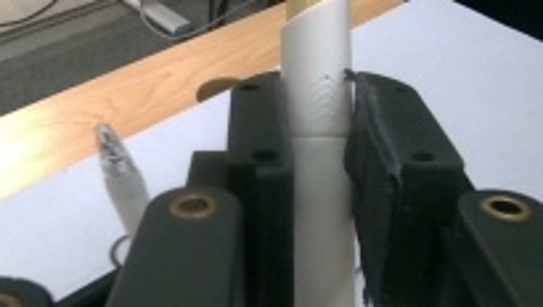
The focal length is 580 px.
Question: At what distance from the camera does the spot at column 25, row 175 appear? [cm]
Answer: Roughly 37.4 cm from the viewpoint.

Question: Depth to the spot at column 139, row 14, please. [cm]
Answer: It's about 177.5 cm away.

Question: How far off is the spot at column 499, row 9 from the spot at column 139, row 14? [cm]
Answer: Estimated: 106.6 cm.

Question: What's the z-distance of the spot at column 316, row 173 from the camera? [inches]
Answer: I'd estimate 4.0 in.

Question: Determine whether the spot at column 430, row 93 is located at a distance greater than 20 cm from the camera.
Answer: Yes

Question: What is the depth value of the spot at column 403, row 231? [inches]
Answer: 3.3 in from the camera.

